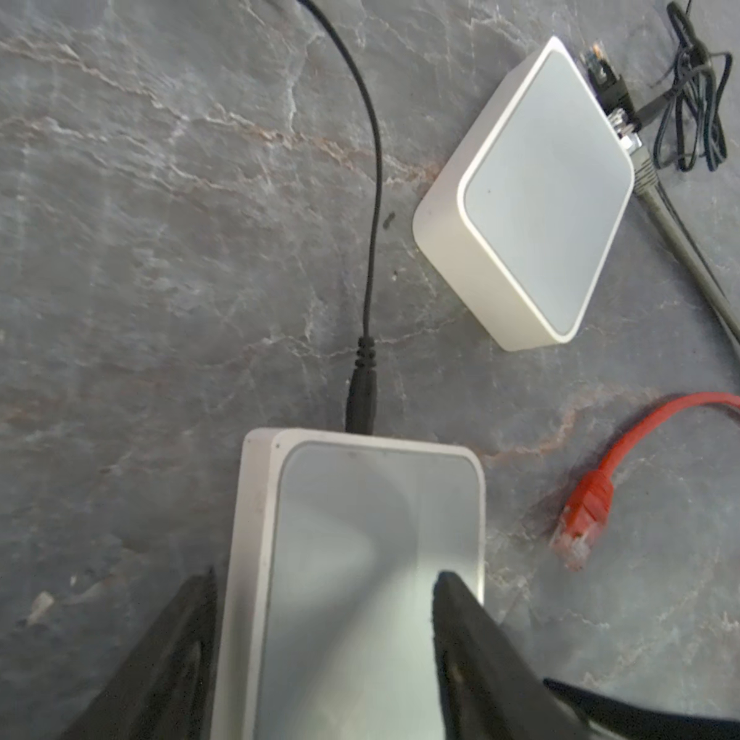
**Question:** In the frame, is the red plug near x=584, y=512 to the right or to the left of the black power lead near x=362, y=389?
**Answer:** right

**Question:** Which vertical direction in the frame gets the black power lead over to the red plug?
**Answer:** down

